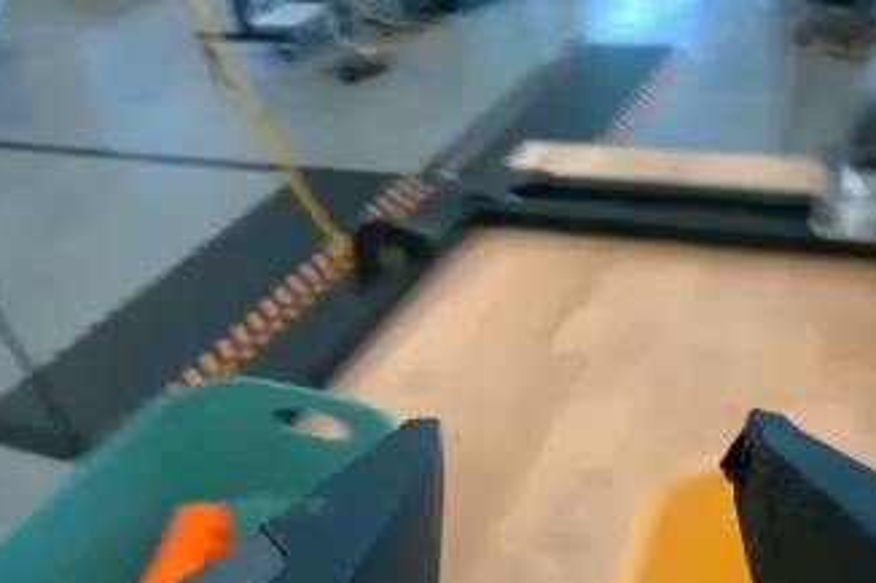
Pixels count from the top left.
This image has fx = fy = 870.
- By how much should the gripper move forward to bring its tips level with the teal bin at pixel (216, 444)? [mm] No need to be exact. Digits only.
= 322
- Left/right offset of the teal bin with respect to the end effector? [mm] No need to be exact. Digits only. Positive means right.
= -172
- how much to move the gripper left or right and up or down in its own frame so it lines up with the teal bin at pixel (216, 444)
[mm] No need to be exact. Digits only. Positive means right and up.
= -172, -169
